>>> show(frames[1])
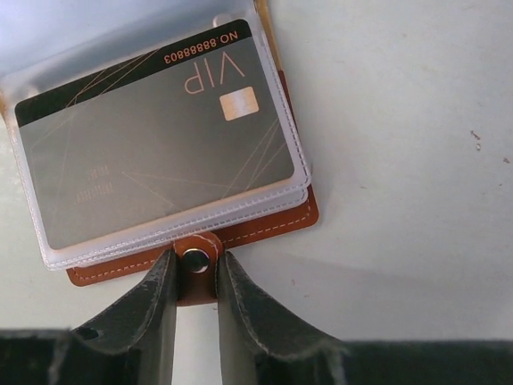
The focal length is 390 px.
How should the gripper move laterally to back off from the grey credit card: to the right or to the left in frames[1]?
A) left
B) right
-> B
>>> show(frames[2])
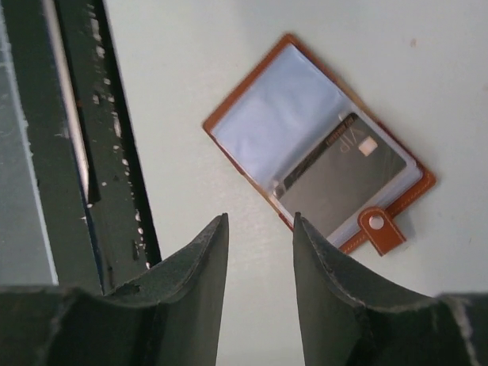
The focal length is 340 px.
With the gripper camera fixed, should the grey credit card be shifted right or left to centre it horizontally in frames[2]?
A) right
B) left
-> B
